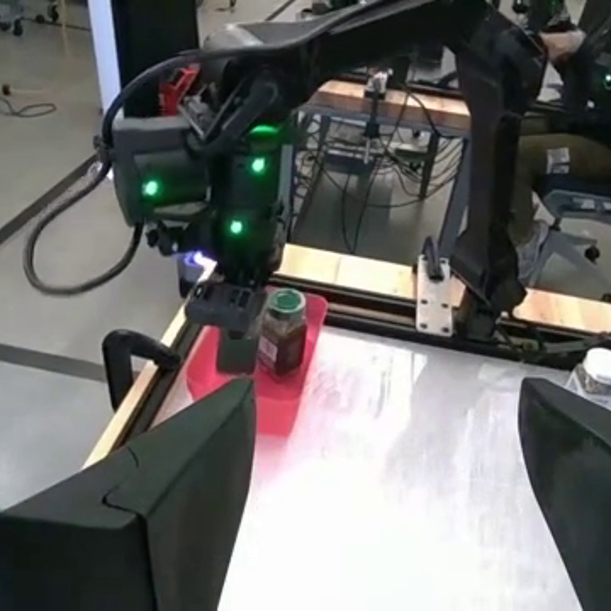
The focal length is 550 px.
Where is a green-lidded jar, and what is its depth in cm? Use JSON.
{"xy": [280, 353], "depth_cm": 63.6}
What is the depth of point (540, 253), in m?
2.444
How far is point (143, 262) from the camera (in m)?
2.262
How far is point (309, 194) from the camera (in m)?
2.416
